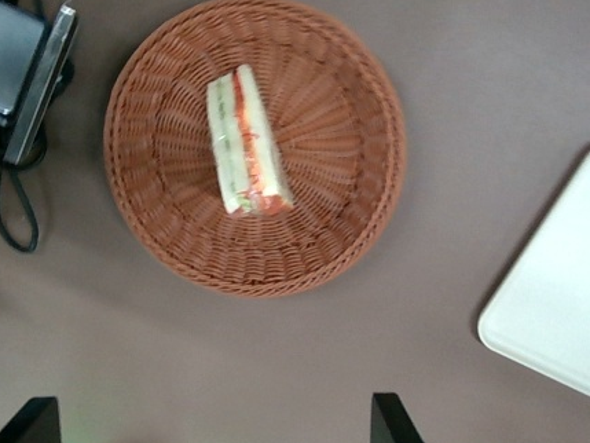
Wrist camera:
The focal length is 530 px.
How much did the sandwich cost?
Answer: Can't tell from the photo.
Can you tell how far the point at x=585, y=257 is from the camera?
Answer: 58.3 centimetres.
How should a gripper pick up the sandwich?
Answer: Gently, without squeezing it hard.
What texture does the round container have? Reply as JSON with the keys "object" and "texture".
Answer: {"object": "round basket", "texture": "woven wicker"}
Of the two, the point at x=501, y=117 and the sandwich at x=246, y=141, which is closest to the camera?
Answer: The sandwich at x=246, y=141.
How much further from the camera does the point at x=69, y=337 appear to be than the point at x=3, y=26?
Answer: 16.2 centimetres.
